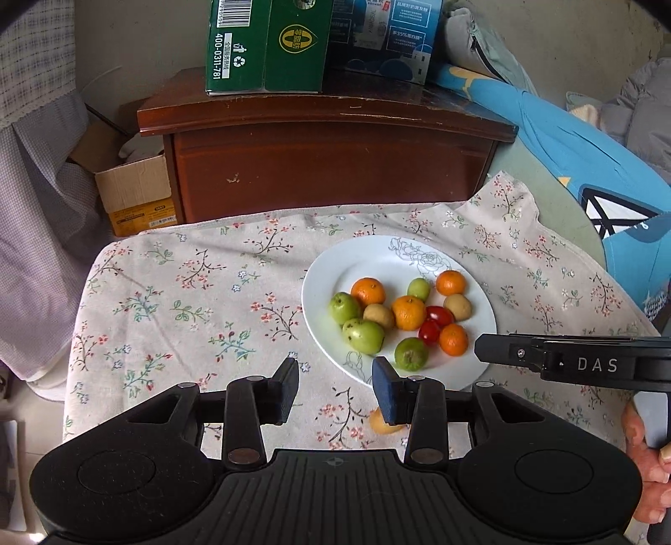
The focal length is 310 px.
[INFO] pixel (567, 136) camera distance: 0.292 metres
[INFO] depth order pixel (344, 383) vs pixel (104, 241) - farther: Pixel (104, 241)
[INFO] pixel (454, 396) distance from lens: 0.097 metres
[INFO] farther of pixel (444, 40) and pixel (242, 283): Pixel (444, 40)
[INFO] 3D distance between pixel (567, 136) and pixel (454, 396): 0.406 metres
[INFO] true distance pixel (444, 40) to pixel (283, 150): 0.421 metres
